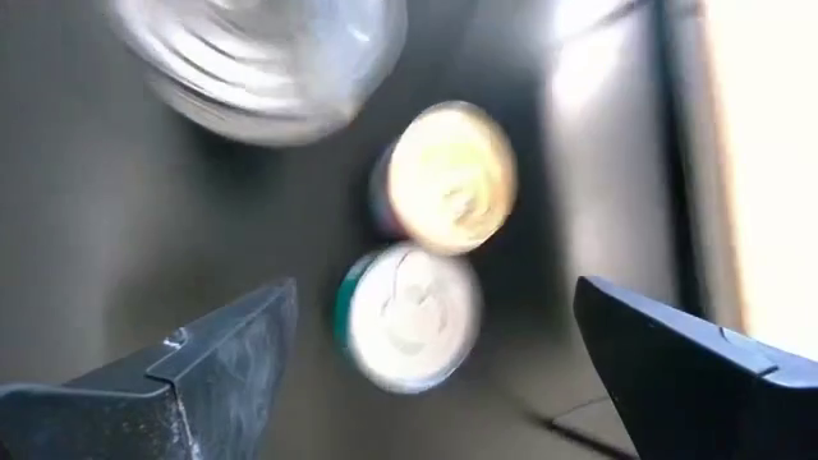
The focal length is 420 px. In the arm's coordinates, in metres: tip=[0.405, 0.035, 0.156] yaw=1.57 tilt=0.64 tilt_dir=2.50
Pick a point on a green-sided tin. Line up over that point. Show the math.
Green-sided tin: pixel (408, 318)
Going straight down, the gripper lands at: (317, 294)
Error right in the picture ≈ 0.049 m
Error up in the picture ≈ -0.015 m
Picture right, in the arm's axes = (cos(yaw), sin(yaw)) = (cos(1.57), sin(1.57)) = (0.001, 1.000)
Picture up, in the arm's axes = (-sin(yaw), cos(yaw)) = (-1.000, 0.001)
Move = error right · picture right + error up · picture up = 0.049 · (0.001, 1.000) + (-0.015) · (-1.000, 0.001) = (0.015, 0.049) m
Goal = tip + move = (0.405, 0.035) + (0.015, 0.049) = (0.420, 0.084) m
Length of the move = √(0.015² + 0.049²) = 0.051 m
Lined up to begin with (within 0.02 m)? 0.051 ≥ 0.02, so no
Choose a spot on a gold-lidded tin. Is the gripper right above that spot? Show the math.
Gold-lidded tin: pixel (450, 179)
Going straight down, the gripper lands at: (317, 294)
Error right in the picture ≈ 0.072 m
Error up in the picture ≈ 0.071 m
Picture right, in the arm's axes = (cos(yaw), sin(yaw)) = (cos(1.57), sin(1.57)) = (0.001, 1.000)
Picture up, in the arm's axes = (-sin(yaw), cos(yaw)) = (-1.000, 0.001)
Move = error right · picture right + error up · picture up = 0.072 · (0.001, 1.000) + 0.071 · (-1.000, 0.001) = (-0.071, 0.072) m
Goal = tip + move = (0.405, 0.035) + (-0.071, 0.072) = (0.334, 0.107) m
Length of the move = √((-0.071)² + 0.072²) = 0.101 m
Lined up (within 0.02 m)? 0.101 ≥ 0.02, so no
